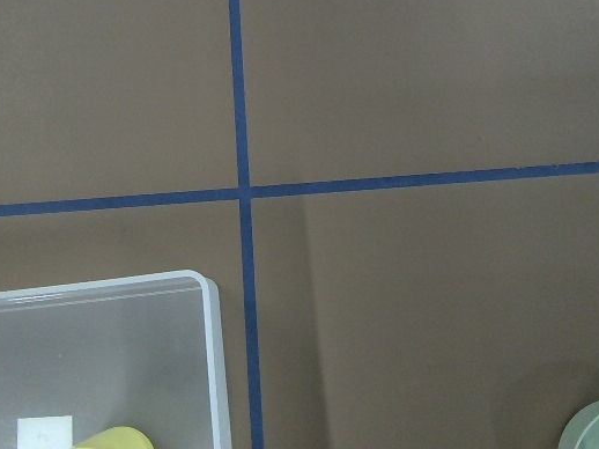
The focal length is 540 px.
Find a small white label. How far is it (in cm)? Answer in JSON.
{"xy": [47, 432], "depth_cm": 43.6}
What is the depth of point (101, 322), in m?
0.448
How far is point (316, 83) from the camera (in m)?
0.474
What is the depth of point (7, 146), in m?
0.474
